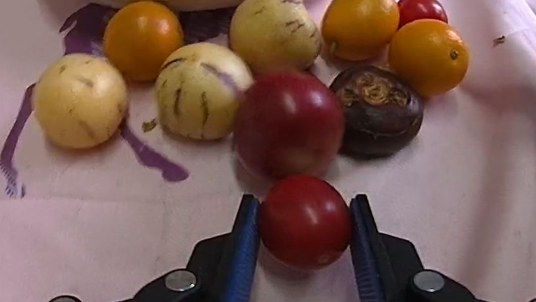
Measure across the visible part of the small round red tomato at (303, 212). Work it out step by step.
Physical size: about 2.9 cm
Edges: (300, 174), (308, 270)
Size in pixels = sqrt((308 - 300)^2 + (270 - 174)^2) = 96 px
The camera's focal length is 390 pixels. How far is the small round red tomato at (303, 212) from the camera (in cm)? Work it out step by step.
Distance from the camera = focal length * physical size / size in pixels = 390 * 2.9 / 96 = 11.8 cm
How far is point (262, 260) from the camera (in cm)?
12.9
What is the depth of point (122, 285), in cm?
11.8
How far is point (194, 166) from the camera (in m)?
0.15
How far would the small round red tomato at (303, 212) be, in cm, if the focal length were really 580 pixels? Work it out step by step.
Distance from the camera = focal length * physical size / size in pixels = 580 * 2.9 / 96 = 17.5 cm
